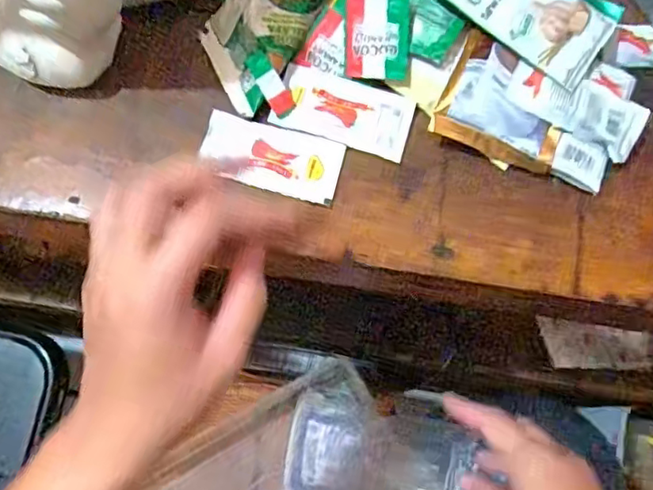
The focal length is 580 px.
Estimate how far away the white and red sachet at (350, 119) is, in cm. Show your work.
Opposite edges: (283, 79), (412, 120)
True size: about 7.8 cm
Apparent size = sqrt((412 - 283)^2 + (120 - 79)^2) = 135 px
Distance = focal length * true size / apparent size = 580 * 7.8 / 135 = 33.5 cm
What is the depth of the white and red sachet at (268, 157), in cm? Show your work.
Opposite edges: (203, 139), (338, 176)
True size: about 7.9 cm
Apparent size = sqrt((338 - 203)^2 + (176 - 139)^2) = 140 px
Distance = focal length * true size / apparent size = 580 * 7.9 / 140 = 32.7 cm
